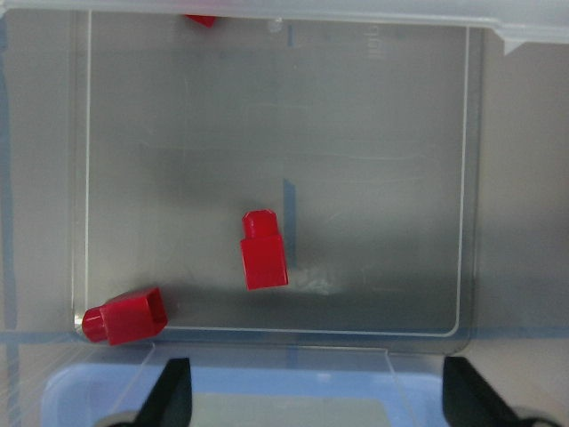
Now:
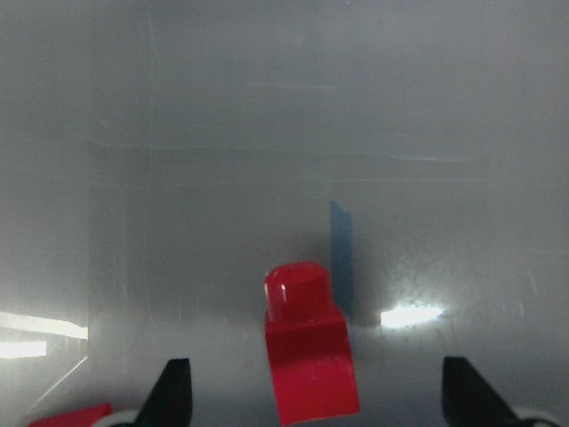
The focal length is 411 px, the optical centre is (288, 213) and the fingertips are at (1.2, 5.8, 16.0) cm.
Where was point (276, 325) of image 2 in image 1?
[246, 239]
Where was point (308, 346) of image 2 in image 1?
[262, 249]
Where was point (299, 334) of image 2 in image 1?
[257, 243]
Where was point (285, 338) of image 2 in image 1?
[250, 245]
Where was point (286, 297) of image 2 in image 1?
[253, 226]
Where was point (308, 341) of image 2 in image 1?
[262, 247]
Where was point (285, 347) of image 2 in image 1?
[250, 249]
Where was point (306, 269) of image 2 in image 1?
[264, 212]
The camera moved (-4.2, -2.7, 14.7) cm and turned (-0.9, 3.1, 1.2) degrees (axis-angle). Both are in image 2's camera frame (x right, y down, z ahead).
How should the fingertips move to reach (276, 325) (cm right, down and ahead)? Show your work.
Same point in image 1: (246, 239)
Lens distortion: small
With the camera's turn undone = (246, 239) rotated by (0.9, -3.1, -1.2) degrees = (224, 234)
Shift in y = 234 - 325 = -91 px
Pixels from centre = 234 - 213 = 21 px
Depth = (focal length * move down - pixels from centre * move ahead) / shift = (411 * (-2.7) - 21 * 14.7) / (-91) = (-1109.7 - 308.7) / (-91) = -1418.4 / (-91) = 15.6 cm
Right of the camera = (x - centre x) * depth / focal length = (276 - 288) * 15.6 / 411 = -0.5 cm
Down from the camera = (y - centre y) * depth / focal length = (325 - 213) * 15.6 / 411 = 4.3 cm
Offset = (right, down, depth) - fingertips = (-0.5, 4.3, 15.6) - (1.2, 5.8, 16.0) = (-1.7, -1.5, -0.4) cm
Would the fingertips close on that exact spot? maybe
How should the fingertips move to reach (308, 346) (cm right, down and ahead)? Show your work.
Same point in image 1: (262, 249)
Lens distortion: small
With the camera's turn undone = (262, 249) rotated by (0.9, -3.1, -1.2) degrees = (240, 243)
Shift in y = 243 - 346 = -103 px
Pixels from centre = 243 - 213 = 30 px
Depth = (focal length * move down - pixels from centre * move ahead) / shift = (411 * (-2.7) - 30 * 14.7) / (-103) = (-1109.7 - 441) / (-103) = -1550.7 / (-103) = 15.1 cm
Right of the camera = (x - centre x) * depth / focal length = (308 - 288) * 15.1 / 411 = 0.7 cm
Down from the camera = (y - centre y) * depth / focal length = (346 - 213) * 15.1 / 411 = 4.9 cm
Offset = (right, down, depth) - fingertips = (0.7, 4.9, 15.1) - (1.2, 5.8, 16.0) = (-0.5, -0.9, -0.9) cm
Would the fingertips close on that exact spot? maybe
